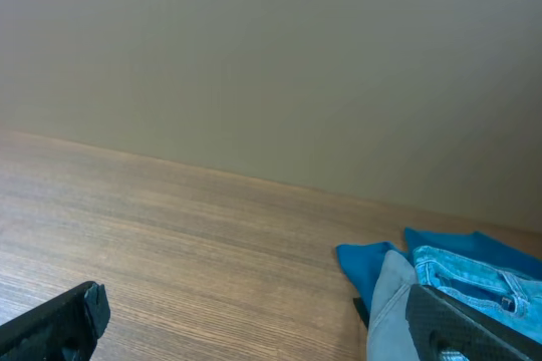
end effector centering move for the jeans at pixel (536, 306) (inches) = 11.6 right; 7.6 down
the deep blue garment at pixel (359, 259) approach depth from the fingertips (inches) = 10.9
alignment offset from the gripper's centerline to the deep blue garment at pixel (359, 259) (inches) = 5.2 right; 8.0 down
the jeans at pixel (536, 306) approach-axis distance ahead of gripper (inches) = 7.3
